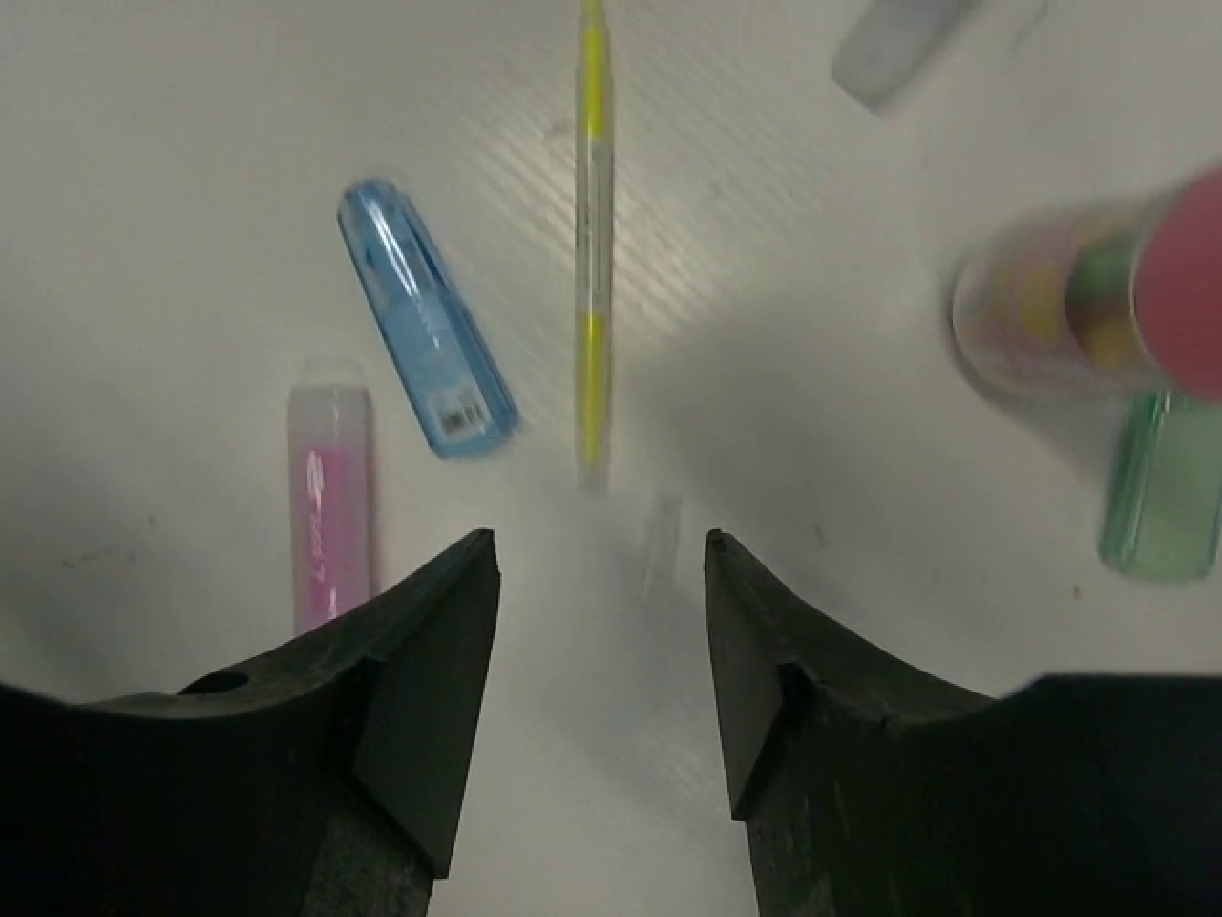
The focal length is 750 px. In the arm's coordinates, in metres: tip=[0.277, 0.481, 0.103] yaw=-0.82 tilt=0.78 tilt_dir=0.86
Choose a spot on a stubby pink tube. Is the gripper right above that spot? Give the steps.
Stubby pink tube: at (329, 415)
Going straight down, the gripper lands at: (639, 491)
Error right in the picture ~ -0.094 m
Error up in the picture ~ 0.022 m
Picture right, in the arm's axes = (cos(yaw), sin(yaw)) = (cos(-0.82), sin(-0.82)) = (0.682, -0.731)
Picture up, in the arm's axes = (-sin(yaw), cos(yaw)) = (0.731, 0.682)
Move = error right * picture right + error up * picture up = -0.094 * (0.682, -0.731) + 0.022 * (0.731, 0.682) = (-0.048, 0.084) m
New position = tip + move = (0.277, 0.481) + (-0.048, 0.084) = (0.229, 0.565) m
Distance to move = sqrt((-0.048)**2 + 0.084**2) = 0.097 m
Lined up (within 0.02 m)? 0.097 >= 0.02, so no
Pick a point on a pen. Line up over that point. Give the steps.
Pen: at (596, 106)
Going straight down, the gripper lands at: (639, 491)
Error right in the picture ~ -0.012 m
Error up in the picture ~ 0.111 m
Picture right, in the arm's axes = (cos(yaw), sin(yaw)) = (cos(-0.82), sin(-0.82)) = (0.682, -0.731)
Picture up, in the arm's axes = (-sin(yaw), cos(yaw)) = (0.731, 0.682)
Move = error right * picture right + error up * picture up = -0.012 * (0.682, -0.731) + 0.111 * (0.731, 0.682) = (0.073, 0.084) m
New position = tip + move = (0.277, 0.481) + (0.073, 0.084) = (0.350, 0.565) m
Distance to move = sqrt(0.073**2 + 0.084**2) = 0.111 m
Lined up to begin with (within 0.02 m)? 0.111 >= 0.02, so no
